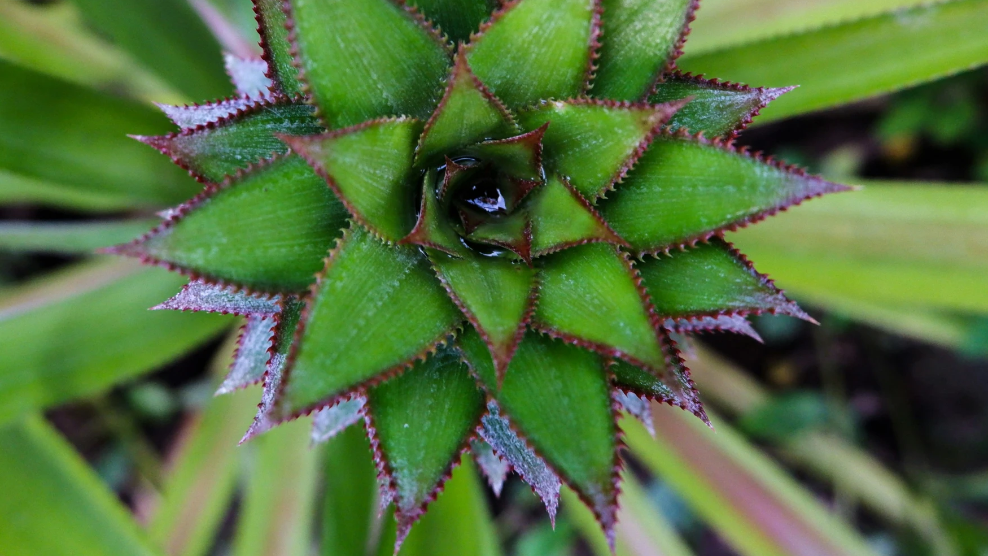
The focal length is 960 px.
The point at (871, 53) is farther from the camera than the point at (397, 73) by 7.2 centimeters.
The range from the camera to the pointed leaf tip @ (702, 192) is 16.2 centimeters.
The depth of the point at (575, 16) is 16.3 centimeters.
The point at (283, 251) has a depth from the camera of 16.3 centimeters.
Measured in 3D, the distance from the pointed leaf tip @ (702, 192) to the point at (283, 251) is 7.2 centimeters.
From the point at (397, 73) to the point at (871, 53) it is 13.7 centimeters.
